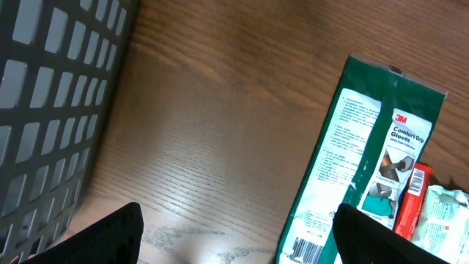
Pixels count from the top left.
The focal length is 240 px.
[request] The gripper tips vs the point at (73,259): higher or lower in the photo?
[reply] The gripper tips are higher in the photo.
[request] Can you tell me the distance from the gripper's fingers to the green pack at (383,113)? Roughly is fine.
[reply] Around 273 millimetres to the green pack.
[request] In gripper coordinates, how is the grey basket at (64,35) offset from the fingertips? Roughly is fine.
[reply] Go 110 millimetres left, 61 millimetres up and 93 millimetres forward.
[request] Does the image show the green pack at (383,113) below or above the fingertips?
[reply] In the image, the green pack at (383,113) is above the fingertips.
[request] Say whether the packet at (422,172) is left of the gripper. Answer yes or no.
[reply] no
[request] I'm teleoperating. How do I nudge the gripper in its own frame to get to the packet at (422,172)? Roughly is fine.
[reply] The hand-frame displacement from the fingertips to the packet at (422,172) is 241 millimetres right, 109 millimetres down and 180 millimetres forward.
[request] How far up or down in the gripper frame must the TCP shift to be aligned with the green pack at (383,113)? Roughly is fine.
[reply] In the gripper frame, the vertical correction needed to align with the green pack at (383,113) is 35 millimetres down.
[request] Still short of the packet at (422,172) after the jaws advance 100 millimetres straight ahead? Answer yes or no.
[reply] yes
